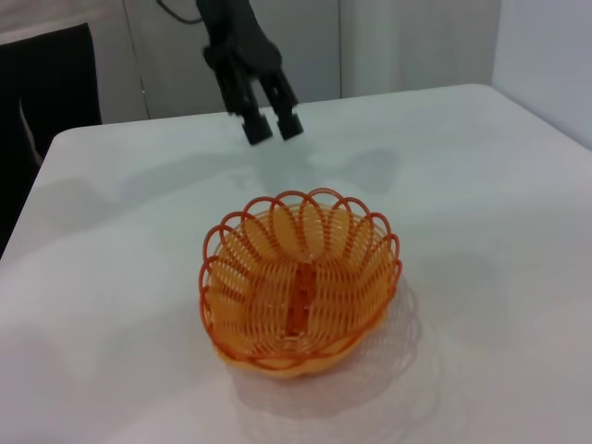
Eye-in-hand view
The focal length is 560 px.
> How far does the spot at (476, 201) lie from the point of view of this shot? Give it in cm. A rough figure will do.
57
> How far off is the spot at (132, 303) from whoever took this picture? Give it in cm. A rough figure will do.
44
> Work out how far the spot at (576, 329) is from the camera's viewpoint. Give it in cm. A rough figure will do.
41
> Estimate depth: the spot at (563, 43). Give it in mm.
680
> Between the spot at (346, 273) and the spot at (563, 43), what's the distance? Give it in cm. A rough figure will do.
44
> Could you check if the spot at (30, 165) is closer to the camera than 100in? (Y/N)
Y
